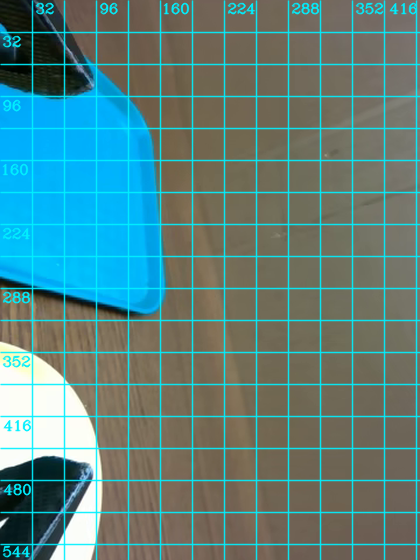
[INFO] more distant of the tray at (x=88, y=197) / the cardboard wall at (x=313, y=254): the cardboard wall
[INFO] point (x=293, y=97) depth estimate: 63.2 cm
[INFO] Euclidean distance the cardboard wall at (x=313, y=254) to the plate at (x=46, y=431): 44.2 cm
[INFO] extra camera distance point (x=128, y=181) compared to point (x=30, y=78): 38.7 cm
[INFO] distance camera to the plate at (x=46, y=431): 26.6 cm
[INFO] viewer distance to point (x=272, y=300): 59.9 cm
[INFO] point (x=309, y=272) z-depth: 58.0 cm
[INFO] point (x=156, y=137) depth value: 58.5 cm
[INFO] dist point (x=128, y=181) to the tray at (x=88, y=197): 9.2 cm
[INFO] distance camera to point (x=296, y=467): 54.8 cm
